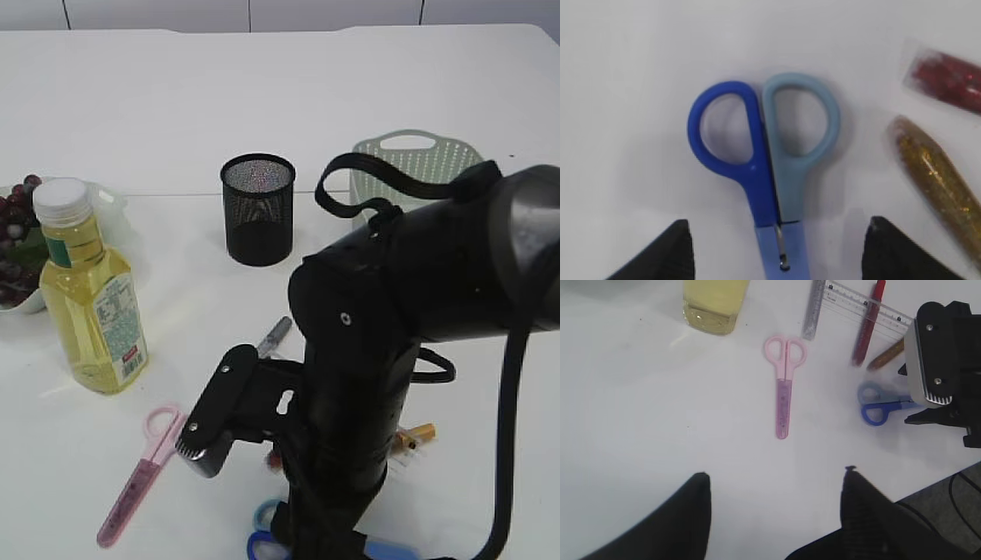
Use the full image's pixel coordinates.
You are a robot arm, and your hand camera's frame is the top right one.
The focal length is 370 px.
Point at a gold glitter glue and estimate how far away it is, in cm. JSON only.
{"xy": [952, 203], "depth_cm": 12.8}
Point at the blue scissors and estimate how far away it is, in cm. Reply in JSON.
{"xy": [767, 180], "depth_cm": 13.5}
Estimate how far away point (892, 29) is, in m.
0.12
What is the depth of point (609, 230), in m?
0.15
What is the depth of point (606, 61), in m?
0.13
